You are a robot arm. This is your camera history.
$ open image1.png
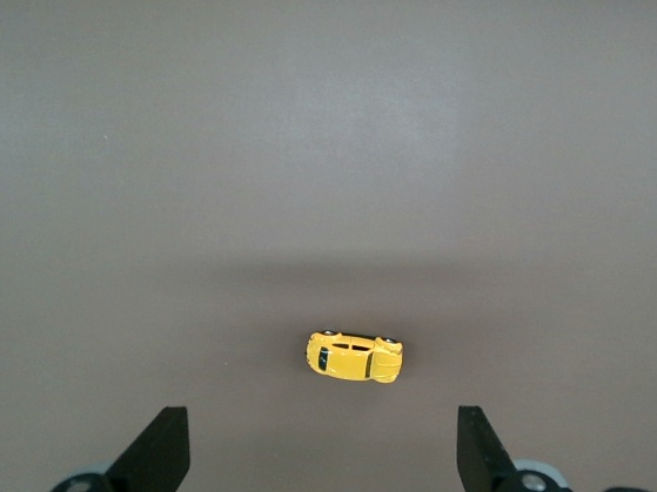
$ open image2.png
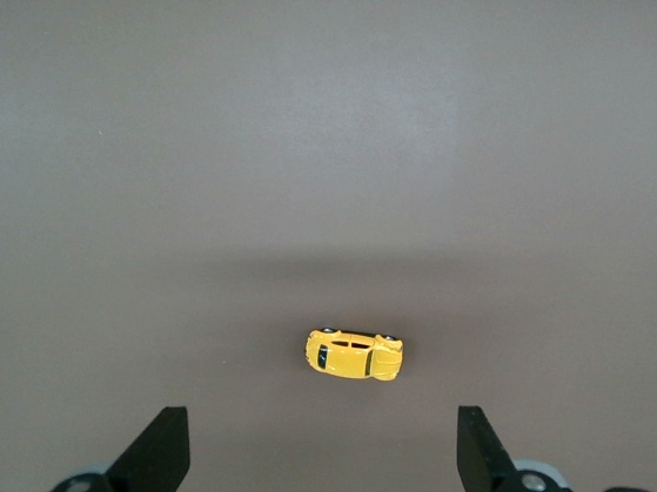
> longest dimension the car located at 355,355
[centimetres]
10.8 cm
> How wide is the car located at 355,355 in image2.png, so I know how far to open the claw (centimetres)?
4.8 cm
